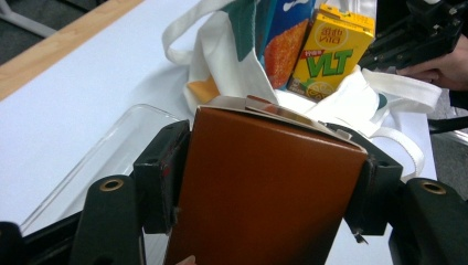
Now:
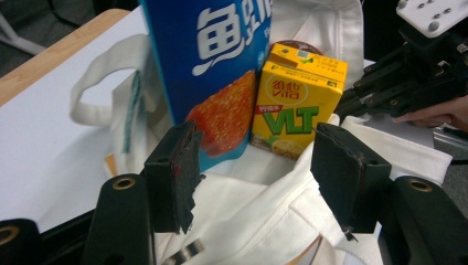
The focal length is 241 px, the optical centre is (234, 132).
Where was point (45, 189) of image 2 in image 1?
[130, 112]
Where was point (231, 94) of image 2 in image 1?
[294, 34]
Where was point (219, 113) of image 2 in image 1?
[284, 48]
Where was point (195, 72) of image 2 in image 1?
[284, 8]
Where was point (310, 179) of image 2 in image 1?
[349, 97]
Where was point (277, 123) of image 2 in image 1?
[316, 66]
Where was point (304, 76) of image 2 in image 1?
[346, 24]
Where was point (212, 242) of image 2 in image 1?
hidden
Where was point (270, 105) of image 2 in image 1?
[315, 50]
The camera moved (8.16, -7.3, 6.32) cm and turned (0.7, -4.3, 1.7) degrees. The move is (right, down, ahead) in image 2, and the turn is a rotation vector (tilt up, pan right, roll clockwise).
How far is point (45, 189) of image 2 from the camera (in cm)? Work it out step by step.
Match in image 1: (130, 112)
Lens distortion: small
With the camera's turn undone = (130, 112) rotated by (-0.7, 4.3, -1.7) degrees = (150, 118)
Shift in x = 150 − 45 = 105 px
Pixels from centre = 150 − 234 = -84 px
Depth = (focal length × move right − pixels from centre × move ahead) / shift = (241 × 8.16 − (-84) × 6.32) / 105 = (1966.56 − (-530.88)) / 105 = 2497.44 / 105 = 23.8 cm
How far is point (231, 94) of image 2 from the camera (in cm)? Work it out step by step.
Match in image 1: (294, 34)
Lens distortion: small
With the camera's turn undone = (294, 34) rotated by (-0.7, 4.3, -1.7) degrees = (310, 33)
Shift in x = 310 − 231 = 79 px
Pixels from centre = 310 − 234 = 76 px
Depth = (focal length × move right − pixels from centre × move ahead) / shift = (241 × 8.16 − 76 × 6.32) / 79 = (1966.56 − 480.32) / 79 = 1486.24 / 79 = 18.8 cm
